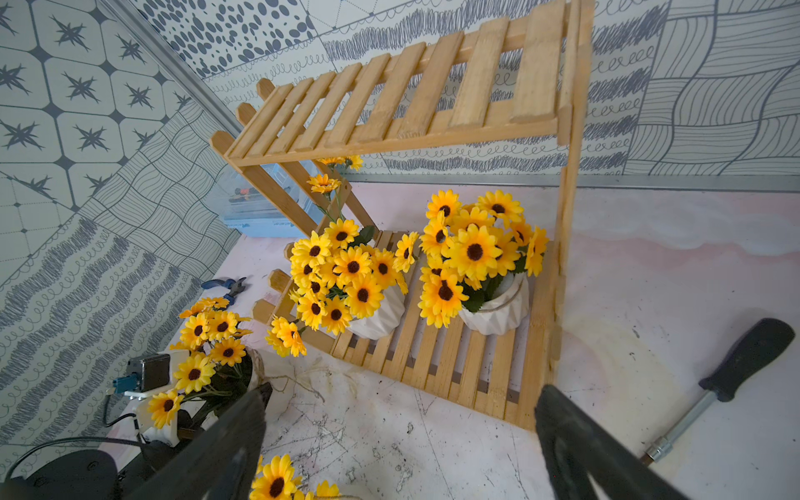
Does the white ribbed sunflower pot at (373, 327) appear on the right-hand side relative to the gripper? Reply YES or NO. NO
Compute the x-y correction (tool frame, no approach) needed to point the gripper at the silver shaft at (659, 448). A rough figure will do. 23cm to the right / 17cm down
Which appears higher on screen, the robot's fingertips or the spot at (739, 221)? The spot at (739, 221)
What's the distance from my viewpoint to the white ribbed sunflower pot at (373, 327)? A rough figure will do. About 36cm
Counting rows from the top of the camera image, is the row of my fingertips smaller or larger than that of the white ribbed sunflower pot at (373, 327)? Larger
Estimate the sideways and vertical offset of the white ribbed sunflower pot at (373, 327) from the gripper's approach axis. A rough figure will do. 3cm to the left / 16cm down
